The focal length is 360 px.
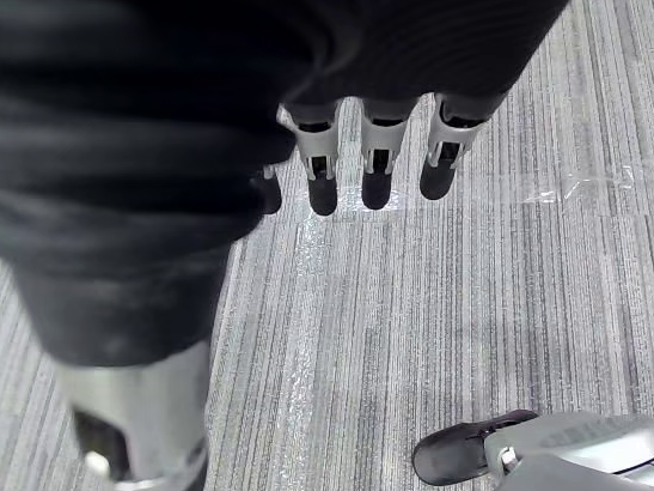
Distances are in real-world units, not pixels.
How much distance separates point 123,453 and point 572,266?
0.668 metres

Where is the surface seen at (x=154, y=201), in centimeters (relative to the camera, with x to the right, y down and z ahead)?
(-2.7, -0.7, 5.5)

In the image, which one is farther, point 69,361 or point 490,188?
point 490,188

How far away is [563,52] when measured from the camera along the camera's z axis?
2.328 ft

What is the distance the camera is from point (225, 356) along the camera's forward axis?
23.35 inches

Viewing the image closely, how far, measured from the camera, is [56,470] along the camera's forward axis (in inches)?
22.24

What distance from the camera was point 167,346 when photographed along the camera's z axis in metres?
0.067

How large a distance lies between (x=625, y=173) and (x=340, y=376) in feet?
1.900

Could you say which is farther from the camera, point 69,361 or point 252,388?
point 252,388

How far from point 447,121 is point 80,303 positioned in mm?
126

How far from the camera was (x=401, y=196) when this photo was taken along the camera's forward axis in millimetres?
658

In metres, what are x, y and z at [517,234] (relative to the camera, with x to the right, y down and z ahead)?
(0.314, -0.018, 0.608)

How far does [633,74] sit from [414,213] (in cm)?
46.8

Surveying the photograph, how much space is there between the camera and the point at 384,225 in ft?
2.107

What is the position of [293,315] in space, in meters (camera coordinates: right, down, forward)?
(-0.057, 0.120, 0.604)

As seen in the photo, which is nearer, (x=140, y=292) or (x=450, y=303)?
(x=140, y=292)

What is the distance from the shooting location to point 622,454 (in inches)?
8.91

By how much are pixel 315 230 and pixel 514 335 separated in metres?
0.366

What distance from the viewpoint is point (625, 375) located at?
1.706ft

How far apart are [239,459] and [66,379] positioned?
0.571 meters

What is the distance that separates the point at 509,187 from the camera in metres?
0.636
